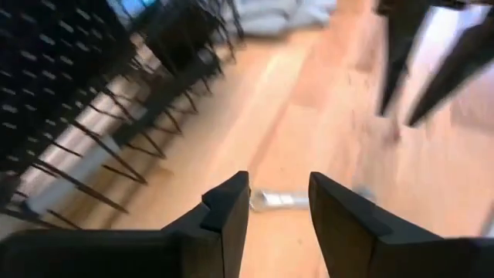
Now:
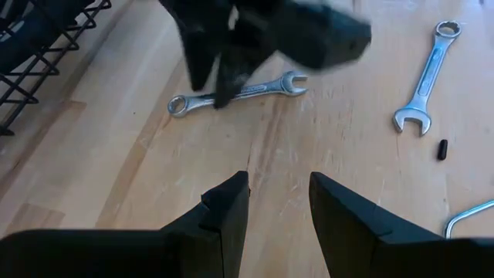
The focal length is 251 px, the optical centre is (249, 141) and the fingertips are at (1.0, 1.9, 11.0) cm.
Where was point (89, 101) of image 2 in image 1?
[176, 172]
